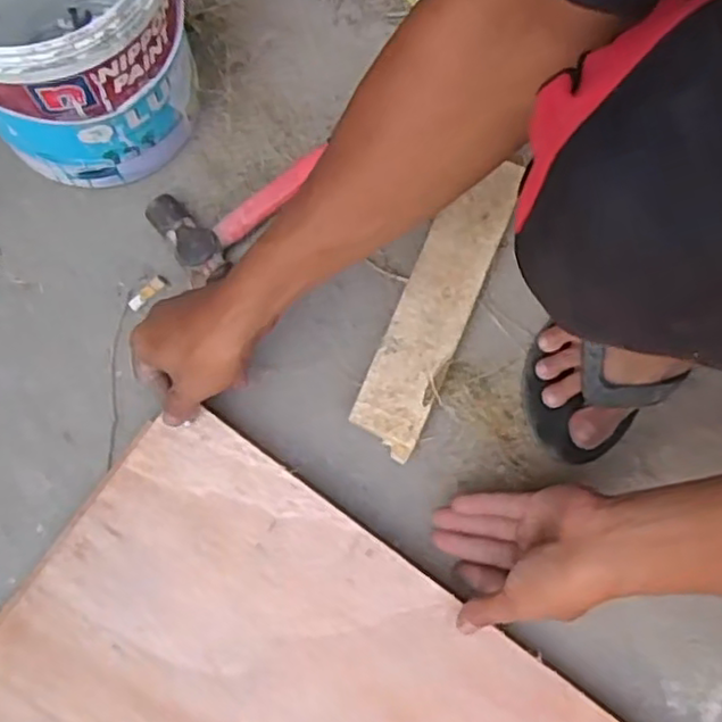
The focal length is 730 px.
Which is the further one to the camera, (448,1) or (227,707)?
(227,707)

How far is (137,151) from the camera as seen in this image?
565 millimetres

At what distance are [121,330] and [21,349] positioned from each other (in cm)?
7.7

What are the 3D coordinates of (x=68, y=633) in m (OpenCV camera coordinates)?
(-0.208, 0.192, 0.555)

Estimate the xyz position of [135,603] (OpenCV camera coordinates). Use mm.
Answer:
(-162, 172, 556)

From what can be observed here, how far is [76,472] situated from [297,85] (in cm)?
36.4

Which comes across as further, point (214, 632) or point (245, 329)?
point (214, 632)

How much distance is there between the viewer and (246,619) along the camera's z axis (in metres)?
0.554

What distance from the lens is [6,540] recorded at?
579mm

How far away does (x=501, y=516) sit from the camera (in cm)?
54.2

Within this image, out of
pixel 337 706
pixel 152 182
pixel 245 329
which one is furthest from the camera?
pixel 152 182

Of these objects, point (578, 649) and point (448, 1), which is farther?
point (578, 649)

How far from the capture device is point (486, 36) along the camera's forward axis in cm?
32.7

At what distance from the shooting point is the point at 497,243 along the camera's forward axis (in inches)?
22.91

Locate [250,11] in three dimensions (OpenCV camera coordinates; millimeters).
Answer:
(-98, -310, 628)

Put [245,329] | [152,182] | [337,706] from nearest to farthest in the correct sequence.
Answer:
[245,329] → [337,706] → [152,182]

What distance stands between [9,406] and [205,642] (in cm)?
23.4

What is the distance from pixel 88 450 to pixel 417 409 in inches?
10.18

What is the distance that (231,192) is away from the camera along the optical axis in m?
0.616

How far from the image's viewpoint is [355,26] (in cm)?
63.2

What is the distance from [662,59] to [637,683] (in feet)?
1.654

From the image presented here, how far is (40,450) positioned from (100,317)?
0.365ft

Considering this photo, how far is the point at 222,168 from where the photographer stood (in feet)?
2.018
